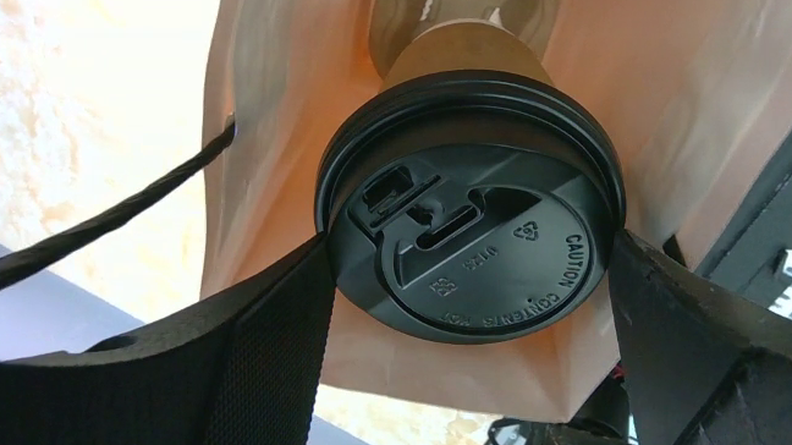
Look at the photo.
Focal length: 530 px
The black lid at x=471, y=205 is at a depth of 13.4 cm.
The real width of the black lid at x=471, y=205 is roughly 8.1 cm.
